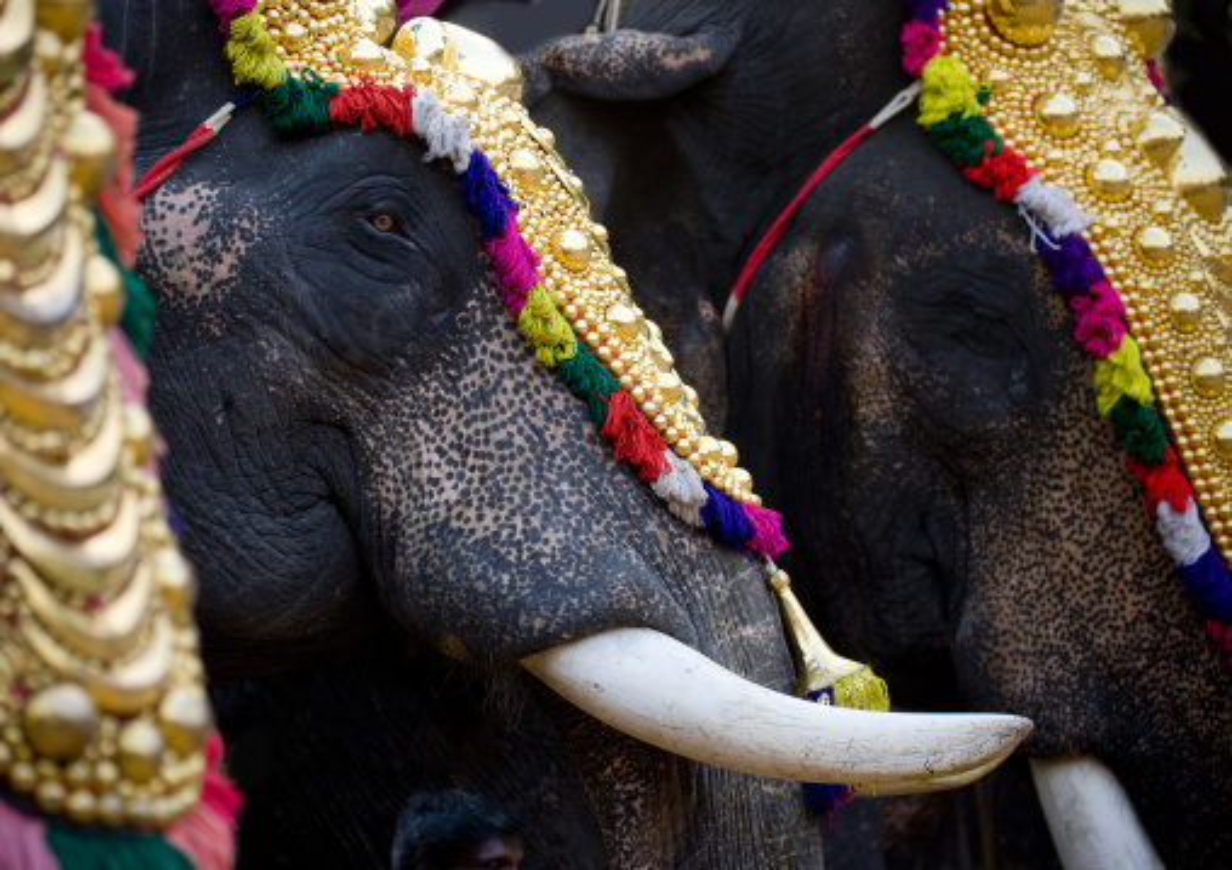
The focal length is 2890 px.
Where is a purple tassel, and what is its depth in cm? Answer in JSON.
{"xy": [825, 791], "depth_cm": 346.0}
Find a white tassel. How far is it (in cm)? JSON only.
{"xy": [1053, 207], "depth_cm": 421.8}
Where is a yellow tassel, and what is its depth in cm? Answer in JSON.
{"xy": [823, 657], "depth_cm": 345.6}
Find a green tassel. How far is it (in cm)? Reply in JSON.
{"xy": [132, 296], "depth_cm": 248.3}
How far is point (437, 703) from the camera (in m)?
3.943
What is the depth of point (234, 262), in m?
3.305
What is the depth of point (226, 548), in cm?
331.2
